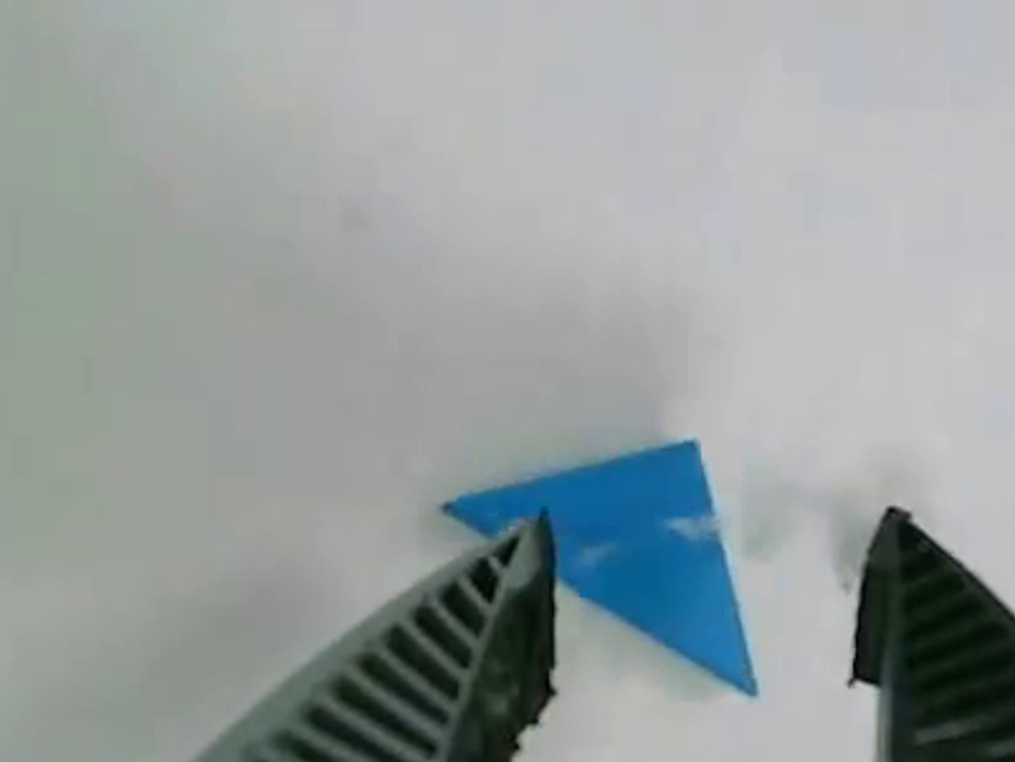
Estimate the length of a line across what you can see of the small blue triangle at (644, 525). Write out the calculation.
Real size ~ 2.4 cm
Opposite edges: (598, 602), (695, 441)
Apparent size = sqrt((695 - 598)**2 + (602 - 441)**2) = 188 px
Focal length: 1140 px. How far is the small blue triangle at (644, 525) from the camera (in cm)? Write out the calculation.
Depth = focal length * real size / apparent size = 1140 * 2.4 / 188 = 14.6 cm
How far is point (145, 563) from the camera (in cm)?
14.2
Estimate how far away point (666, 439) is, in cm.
15.3
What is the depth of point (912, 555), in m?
0.115
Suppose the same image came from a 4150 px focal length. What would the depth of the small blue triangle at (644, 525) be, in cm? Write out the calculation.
Depth = focal length * real size / apparent size = 4150 * 2.4 / 188 = 53.0 cm
